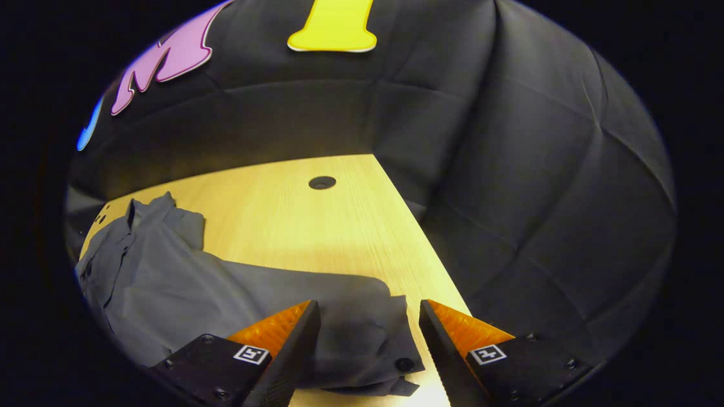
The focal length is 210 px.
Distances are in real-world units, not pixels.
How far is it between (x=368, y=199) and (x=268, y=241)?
0.175 metres

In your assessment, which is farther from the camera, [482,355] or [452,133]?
[452,133]

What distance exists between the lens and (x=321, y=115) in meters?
0.409

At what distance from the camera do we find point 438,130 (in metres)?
0.447

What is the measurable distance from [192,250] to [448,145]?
1.866ft

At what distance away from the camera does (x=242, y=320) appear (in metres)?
0.143

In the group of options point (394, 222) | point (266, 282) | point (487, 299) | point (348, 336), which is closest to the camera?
point (348, 336)

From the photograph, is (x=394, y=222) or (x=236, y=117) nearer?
(x=394, y=222)

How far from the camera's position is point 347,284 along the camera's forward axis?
195mm

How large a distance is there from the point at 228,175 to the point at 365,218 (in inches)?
14.65

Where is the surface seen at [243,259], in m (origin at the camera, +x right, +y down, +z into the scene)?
(-0.151, 0.078, 0.220)

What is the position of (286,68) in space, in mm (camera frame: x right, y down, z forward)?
(-146, -299, 294)

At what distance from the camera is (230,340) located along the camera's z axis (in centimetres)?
6.6

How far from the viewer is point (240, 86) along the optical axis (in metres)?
0.293

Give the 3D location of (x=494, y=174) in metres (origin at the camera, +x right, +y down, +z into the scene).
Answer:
(0.276, -0.074, 0.363)

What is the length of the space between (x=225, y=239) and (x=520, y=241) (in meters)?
0.551

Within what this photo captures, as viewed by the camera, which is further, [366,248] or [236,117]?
[236,117]

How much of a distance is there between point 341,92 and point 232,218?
344mm

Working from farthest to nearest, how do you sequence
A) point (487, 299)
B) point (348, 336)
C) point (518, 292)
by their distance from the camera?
point (487, 299), point (518, 292), point (348, 336)

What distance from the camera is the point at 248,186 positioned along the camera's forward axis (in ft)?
1.235

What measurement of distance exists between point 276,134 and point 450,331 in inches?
19.16

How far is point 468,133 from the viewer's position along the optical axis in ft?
1.298

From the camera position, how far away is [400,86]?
14.89 inches
